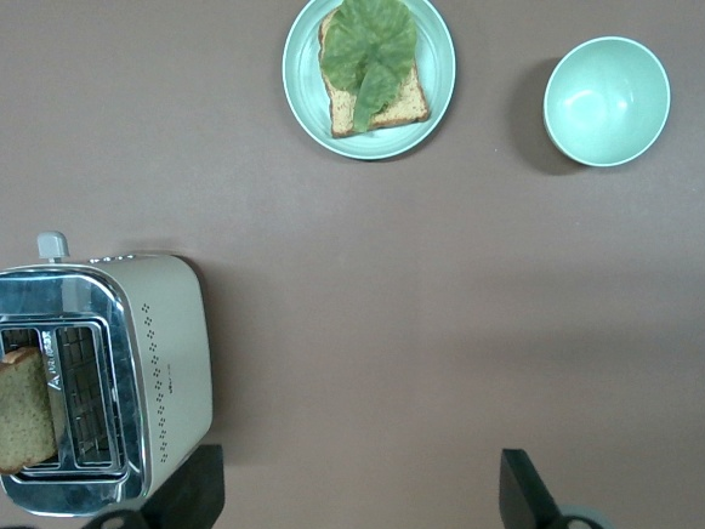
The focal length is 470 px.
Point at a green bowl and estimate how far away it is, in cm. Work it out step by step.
Pixel: (608, 96)
Opposite edges: (606, 37), (606, 165)
Span in pixels = 165 − 37 = 128 px
Real span ≈ 13.4 cm
Distance from the camera = focal length × real span / span in pixels = 470 × 13.4 / 128 = 49.2 cm
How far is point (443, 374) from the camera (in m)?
0.613
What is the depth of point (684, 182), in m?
0.567
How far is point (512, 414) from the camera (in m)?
0.619
